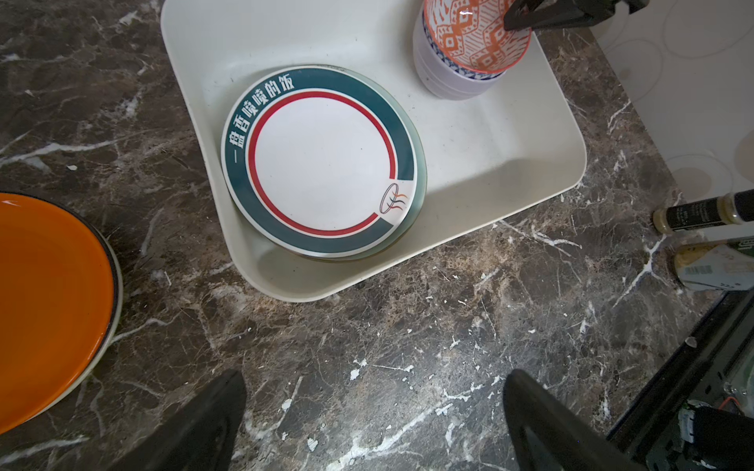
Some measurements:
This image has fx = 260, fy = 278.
For the fingertips to be even with the teal-ringed plate at pixel (322,163), the arm must advance 202 mm.
Looking down the gripper's axis, the fingertips are behind the lilac bowl at pixel (449,81) by 258 mm.
Laterally, the teal-ringed plate at pixel (322,163) lies away from the gripper tips by 47 mm to the left.
To face the lilac bowl at pixel (449,81) head-on, the hand should translate 84 mm to the right and 98 mm up.
